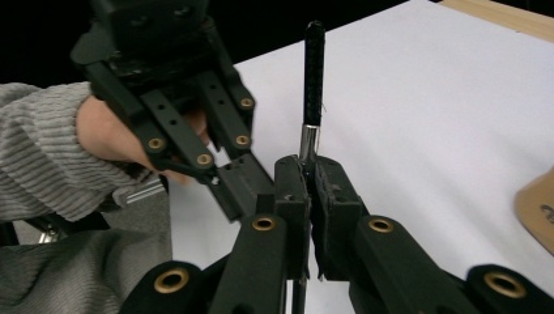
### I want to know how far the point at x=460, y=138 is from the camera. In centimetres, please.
28.1 centimetres

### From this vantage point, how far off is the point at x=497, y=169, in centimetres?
24.9 centimetres

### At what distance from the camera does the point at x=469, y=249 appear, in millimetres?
210 millimetres

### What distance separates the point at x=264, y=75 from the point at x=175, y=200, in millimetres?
245 millimetres

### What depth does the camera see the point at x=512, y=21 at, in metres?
0.439 metres

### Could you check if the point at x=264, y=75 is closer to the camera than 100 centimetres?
Yes

